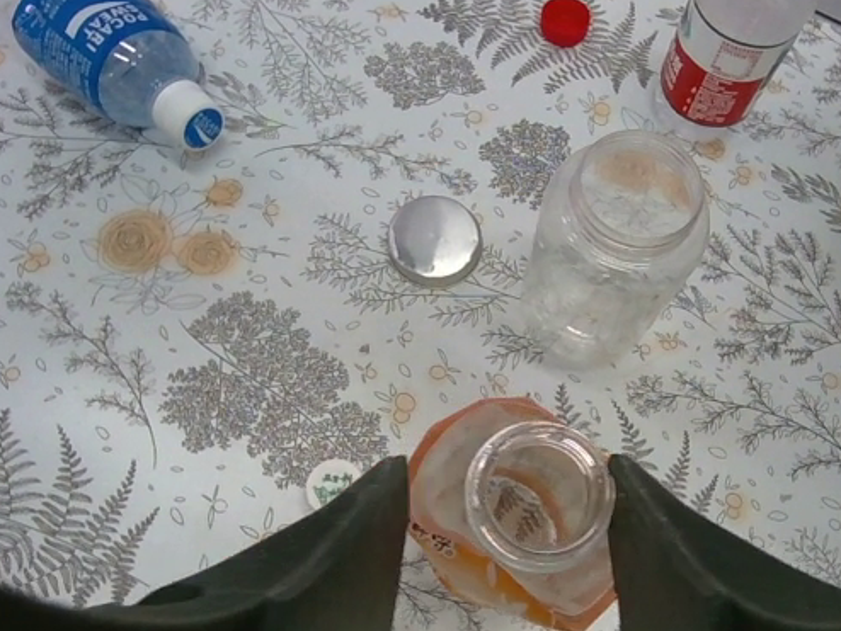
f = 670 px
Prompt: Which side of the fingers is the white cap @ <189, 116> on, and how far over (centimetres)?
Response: About 17.0 centimetres left, I think.

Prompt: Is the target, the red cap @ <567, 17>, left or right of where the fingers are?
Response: Right, judging by the image.

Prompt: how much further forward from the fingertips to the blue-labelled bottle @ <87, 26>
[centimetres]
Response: Still 27.7 centimetres.

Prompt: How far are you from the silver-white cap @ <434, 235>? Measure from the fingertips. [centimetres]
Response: That's about 25.0 centimetres.

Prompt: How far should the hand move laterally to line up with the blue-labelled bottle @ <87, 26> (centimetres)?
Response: Maybe 21.8 centimetres left.

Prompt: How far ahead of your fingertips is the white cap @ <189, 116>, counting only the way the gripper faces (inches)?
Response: 9.9 inches ahead.

